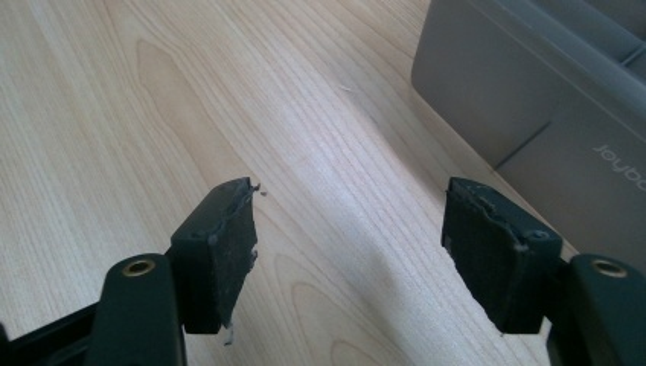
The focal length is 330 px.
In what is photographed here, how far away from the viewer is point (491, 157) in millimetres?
162

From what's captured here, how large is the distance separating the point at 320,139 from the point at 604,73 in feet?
0.379

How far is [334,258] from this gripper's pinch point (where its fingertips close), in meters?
0.049

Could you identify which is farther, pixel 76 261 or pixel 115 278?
pixel 76 261

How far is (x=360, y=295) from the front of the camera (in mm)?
147

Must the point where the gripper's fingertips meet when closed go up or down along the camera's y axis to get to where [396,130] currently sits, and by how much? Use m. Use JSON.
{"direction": "up", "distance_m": 0.034}

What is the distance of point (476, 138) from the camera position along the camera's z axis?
16.3 centimetres

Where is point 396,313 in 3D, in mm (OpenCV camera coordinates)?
(32, 57, 144)

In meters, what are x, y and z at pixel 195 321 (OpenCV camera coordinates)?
(-0.028, 0.031, 0.073)

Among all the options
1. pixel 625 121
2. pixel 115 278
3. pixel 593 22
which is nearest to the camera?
pixel 115 278

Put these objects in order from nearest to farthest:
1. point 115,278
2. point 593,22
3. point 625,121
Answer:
point 115,278
point 625,121
point 593,22

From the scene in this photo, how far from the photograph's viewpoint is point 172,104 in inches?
7.27

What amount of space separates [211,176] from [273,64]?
76mm

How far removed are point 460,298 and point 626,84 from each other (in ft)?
0.322

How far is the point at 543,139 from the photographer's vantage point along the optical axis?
12.8 cm

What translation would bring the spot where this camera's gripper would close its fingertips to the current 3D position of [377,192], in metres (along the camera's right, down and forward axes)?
(0.018, -0.001, 0.052)

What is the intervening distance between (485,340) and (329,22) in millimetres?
190

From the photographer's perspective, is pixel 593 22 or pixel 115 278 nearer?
pixel 115 278

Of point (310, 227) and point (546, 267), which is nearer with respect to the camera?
point (546, 267)

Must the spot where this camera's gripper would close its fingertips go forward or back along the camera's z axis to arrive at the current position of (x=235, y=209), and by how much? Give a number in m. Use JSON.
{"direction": "back", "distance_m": 0.027}

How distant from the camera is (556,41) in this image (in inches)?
3.79

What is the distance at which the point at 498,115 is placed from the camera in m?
0.140

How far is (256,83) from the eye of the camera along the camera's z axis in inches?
7.44

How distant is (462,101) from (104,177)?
0.182m

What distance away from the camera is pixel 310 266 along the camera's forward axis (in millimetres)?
152

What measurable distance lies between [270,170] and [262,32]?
93mm

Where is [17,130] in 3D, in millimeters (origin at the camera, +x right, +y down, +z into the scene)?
(-167, -29, 180)
